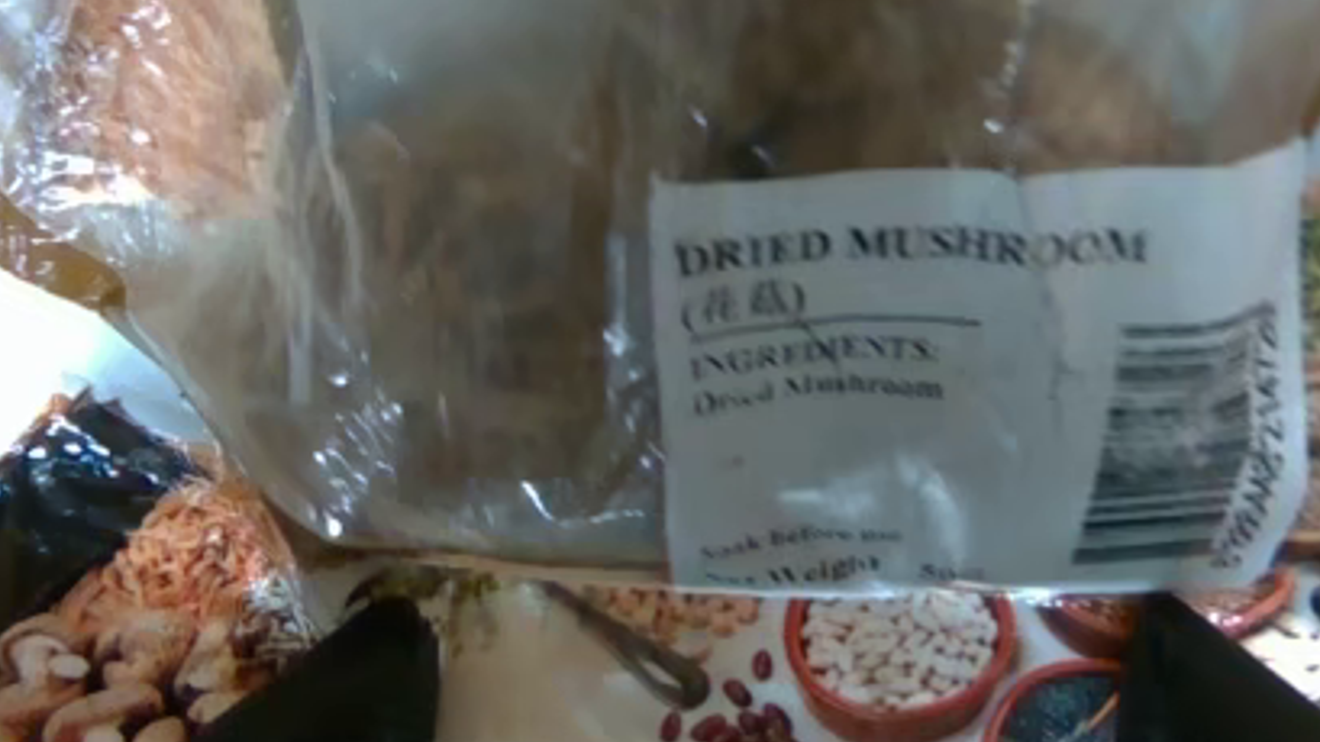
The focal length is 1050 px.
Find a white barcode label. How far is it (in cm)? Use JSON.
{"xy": [985, 359], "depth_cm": 7.2}
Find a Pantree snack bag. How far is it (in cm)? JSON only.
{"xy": [647, 85], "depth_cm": 6.7}
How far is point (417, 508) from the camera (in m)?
0.078
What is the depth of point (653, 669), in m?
0.089
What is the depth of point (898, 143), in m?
0.067
